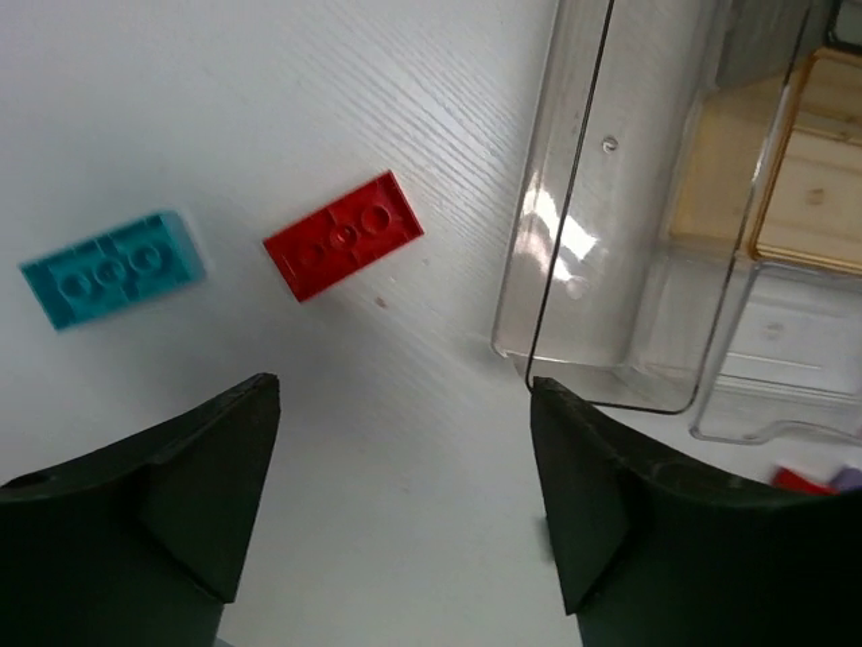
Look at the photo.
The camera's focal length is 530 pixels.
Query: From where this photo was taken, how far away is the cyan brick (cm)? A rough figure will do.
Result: 23 centimetres.
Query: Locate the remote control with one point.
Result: The camera can't see the remote control from here.
